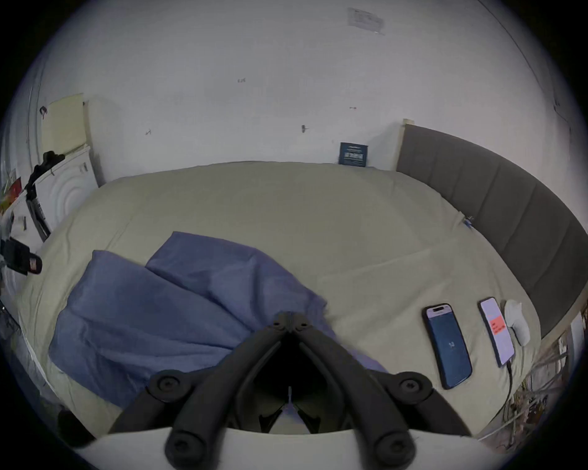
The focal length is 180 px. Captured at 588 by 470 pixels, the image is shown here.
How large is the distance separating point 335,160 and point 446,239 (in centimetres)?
78.4

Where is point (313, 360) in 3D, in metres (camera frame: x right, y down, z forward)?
(0.009, 0.054, 0.064)

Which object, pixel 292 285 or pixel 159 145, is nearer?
pixel 292 285

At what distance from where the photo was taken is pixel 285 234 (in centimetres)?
37.3

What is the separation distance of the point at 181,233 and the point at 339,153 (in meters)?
0.931

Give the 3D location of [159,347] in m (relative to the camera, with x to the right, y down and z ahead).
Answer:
(-0.174, 0.147, 0.152)

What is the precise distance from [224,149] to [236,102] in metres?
0.279

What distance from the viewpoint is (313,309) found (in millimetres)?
223

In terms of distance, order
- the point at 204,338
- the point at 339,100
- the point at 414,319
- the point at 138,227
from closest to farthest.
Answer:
the point at 204,338 < the point at 414,319 < the point at 138,227 < the point at 339,100

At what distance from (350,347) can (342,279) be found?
116 millimetres

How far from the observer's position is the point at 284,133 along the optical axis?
86.7 cm

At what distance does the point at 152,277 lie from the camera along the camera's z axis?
223 mm

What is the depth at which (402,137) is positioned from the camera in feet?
2.665

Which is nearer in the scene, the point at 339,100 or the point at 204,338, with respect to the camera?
the point at 204,338

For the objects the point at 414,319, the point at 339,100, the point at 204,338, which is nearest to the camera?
the point at 204,338

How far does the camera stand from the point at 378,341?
0.199 meters

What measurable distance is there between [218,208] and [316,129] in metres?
0.735

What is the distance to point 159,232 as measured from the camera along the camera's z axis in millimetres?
353

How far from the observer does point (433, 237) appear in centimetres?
37.1

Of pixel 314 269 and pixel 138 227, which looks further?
pixel 138 227

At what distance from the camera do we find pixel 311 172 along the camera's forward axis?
29.42 inches

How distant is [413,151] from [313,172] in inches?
22.40

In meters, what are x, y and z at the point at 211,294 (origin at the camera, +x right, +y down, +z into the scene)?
(-0.119, 0.086, 0.226)
